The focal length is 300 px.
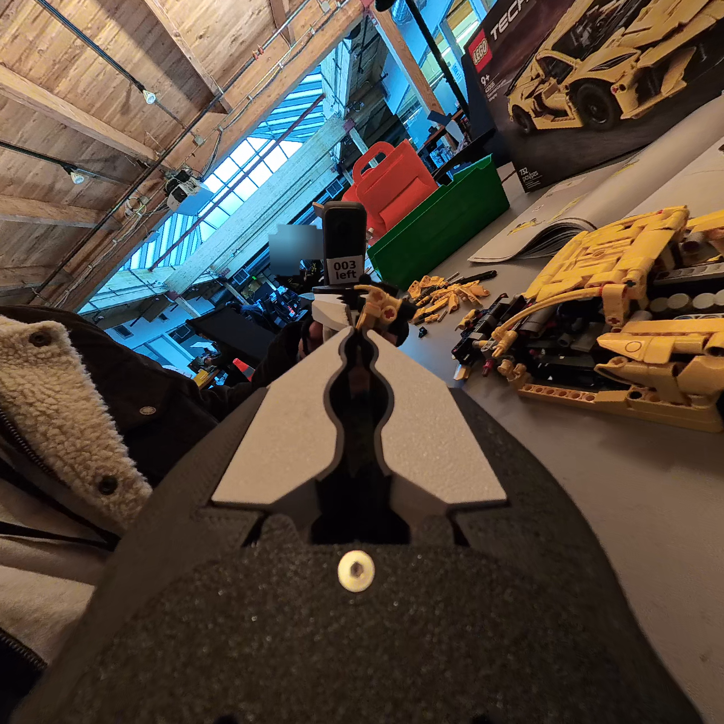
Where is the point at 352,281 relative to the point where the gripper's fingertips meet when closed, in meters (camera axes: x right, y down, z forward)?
(-0.010, -0.075, 0.189)

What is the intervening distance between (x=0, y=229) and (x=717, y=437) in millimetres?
5709

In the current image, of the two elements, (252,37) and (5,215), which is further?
(252,37)

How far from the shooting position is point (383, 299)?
14.1 cm

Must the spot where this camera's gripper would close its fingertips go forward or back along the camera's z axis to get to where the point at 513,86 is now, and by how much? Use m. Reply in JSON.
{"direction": "forward", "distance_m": 0.321}

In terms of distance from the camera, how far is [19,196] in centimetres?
340.2

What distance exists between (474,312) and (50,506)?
1.276 ft

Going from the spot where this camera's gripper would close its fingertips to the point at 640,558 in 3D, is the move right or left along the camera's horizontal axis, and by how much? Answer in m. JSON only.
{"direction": "right", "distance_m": 0.112}

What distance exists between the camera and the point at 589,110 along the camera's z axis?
1.357 feet

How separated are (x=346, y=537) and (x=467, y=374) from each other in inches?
6.69

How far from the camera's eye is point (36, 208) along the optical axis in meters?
3.490

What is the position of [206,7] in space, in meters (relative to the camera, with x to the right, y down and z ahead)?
(-1.624, -3.704, 3.172)

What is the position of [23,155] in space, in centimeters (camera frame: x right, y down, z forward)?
(-342.1, -208.5, 307.4)

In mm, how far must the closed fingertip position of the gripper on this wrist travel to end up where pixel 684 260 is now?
187

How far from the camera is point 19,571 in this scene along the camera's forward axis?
20.3cm

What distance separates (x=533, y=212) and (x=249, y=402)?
55.8 centimetres

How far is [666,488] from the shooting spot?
132 mm

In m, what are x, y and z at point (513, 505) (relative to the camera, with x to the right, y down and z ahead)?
(0.031, 0.030, 0.063)

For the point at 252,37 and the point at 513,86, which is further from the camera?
the point at 252,37

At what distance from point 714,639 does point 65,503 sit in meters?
0.365

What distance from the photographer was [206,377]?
3399mm

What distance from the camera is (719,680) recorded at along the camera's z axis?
0.299 feet

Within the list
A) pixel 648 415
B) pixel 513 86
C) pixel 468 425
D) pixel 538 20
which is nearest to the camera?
pixel 468 425

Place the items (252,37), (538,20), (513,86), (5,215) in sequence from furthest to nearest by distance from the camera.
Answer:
1. (252,37)
2. (5,215)
3. (513,86)
4. (538,20)

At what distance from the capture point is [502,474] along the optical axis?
0.228ft

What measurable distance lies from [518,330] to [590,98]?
0.424 m
